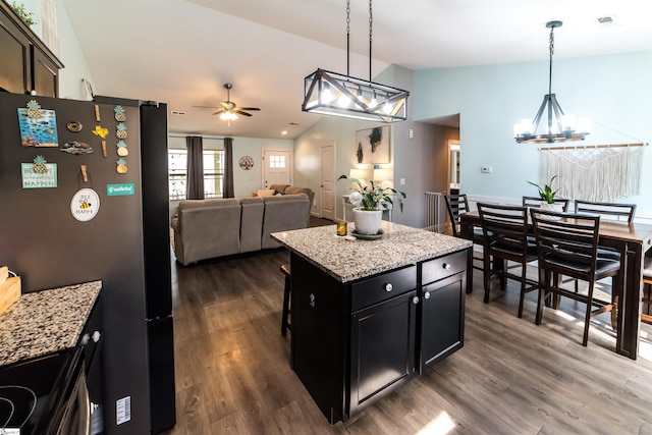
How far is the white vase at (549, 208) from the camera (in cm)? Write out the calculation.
Endpoints: (539, 208), (562, 208)
Actual size ≈ 22.8 cm
Size in pixels = 562 − 539 = 23 px
Focal length ≈ 300 px
Distance = focal length × actual size / size in pixels = 300 × 22.8 / 23 = 297.4 cm
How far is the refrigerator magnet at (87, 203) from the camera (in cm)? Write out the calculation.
Endpoints: (85, 187), (85, 222)
Actual size ≈ 14.1 cm
Size in pixels = 222 − 187 = 35 px
Distance = focal length × actual size / size in pixels = 300 × 14.1 / 35 = 120.9 cm
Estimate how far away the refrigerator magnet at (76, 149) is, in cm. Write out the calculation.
Endpoints: (61, 146), (93, 151)
Actual size ≈ 13.0 cm
Size in pixels = √((93 − 61)² + (151 − 146)²) = 32 px
Distance = focal length × actual size / size in pixels = 300 × 13.0 / 32 = 121.9 cm
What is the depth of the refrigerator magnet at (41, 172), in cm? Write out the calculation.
Endpoints: (20, 172), (57, 172)
Actual size ≈ 14.0 cm
Size in pixels = 57 − 20 = 37 px
Distance = focal length × actual size / size in pixels = 300 × 14.0 / 37 = 113.5 cm
